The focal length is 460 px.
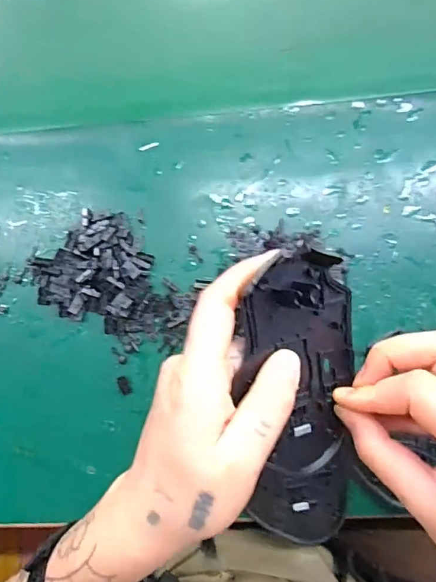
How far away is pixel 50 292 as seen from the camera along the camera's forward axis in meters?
0.34

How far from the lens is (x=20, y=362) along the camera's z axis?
343 millimetres

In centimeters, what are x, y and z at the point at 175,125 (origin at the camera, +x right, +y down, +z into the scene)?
(-3.4, -12.9, 35.5)

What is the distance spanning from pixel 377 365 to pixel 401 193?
165 millimetres

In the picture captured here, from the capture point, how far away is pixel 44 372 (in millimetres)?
344

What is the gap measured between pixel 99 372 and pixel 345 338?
0.600 feet

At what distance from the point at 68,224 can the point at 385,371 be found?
242 millimetres

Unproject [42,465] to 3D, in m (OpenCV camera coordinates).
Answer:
(-0.133, 0.131, 0.340)

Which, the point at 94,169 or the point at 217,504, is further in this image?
the point at 94,169

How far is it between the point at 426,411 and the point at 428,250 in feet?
0.56

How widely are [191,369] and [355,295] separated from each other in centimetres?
17.7

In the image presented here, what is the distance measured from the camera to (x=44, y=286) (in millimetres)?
339

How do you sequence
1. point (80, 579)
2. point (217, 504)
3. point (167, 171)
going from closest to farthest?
1. point (217, 504)
2. point (80, 579)
3. point (167, 171)

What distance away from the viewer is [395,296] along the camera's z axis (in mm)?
347

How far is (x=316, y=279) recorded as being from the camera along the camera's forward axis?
0.799 ft

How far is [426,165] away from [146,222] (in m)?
0.21

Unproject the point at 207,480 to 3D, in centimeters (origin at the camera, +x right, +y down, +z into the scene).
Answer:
(-0.5, 8.4, 20.8)

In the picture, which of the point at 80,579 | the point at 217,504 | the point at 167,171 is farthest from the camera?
the point at 167,171

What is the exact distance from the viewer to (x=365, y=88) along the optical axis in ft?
1.17

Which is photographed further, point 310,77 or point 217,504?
point 310,77

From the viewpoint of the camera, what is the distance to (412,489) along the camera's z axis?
0.749 feet

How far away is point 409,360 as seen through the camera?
0.766 ft
